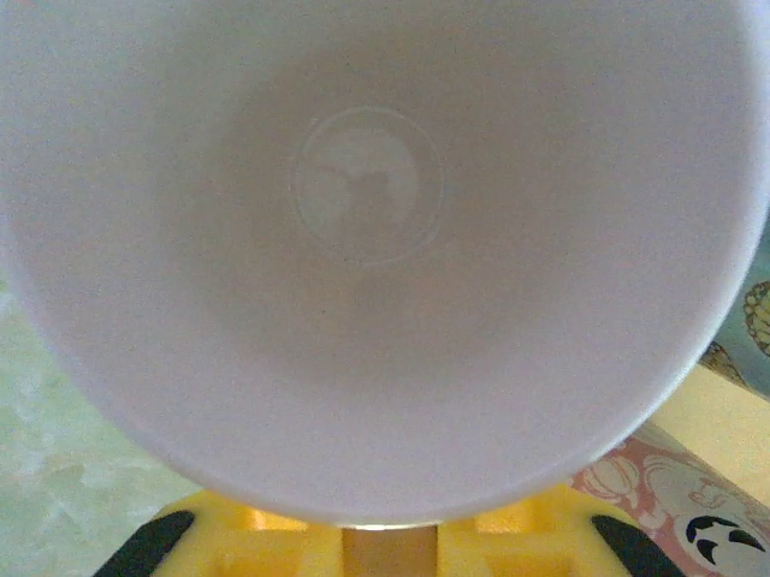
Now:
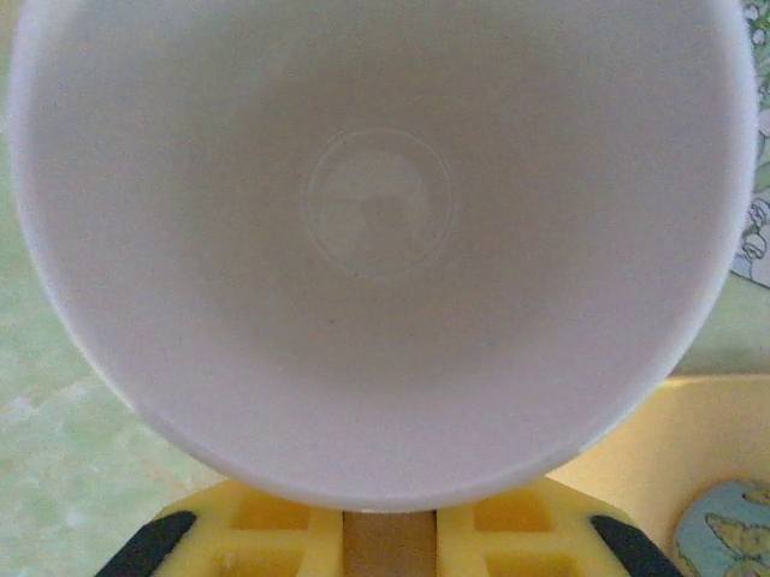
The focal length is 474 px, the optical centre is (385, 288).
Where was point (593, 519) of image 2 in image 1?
on the gripper
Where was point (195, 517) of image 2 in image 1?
on the gripper
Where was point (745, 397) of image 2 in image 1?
out of view
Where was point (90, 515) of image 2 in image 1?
out of view
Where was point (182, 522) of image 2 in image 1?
on the gripper
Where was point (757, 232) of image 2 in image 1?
out of view
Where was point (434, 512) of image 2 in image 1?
on the gripper
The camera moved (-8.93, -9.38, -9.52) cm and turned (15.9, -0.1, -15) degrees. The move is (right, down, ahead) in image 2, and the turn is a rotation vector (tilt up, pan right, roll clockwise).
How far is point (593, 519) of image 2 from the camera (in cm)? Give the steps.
Match in image 1: it moves with the camera, so can't triangulate
Depth ≈ 6.2 cm
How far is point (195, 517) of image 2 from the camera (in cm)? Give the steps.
Match in image 1: it moves with the camera, so can't triangulate
Depth ≈ 6.3 cm
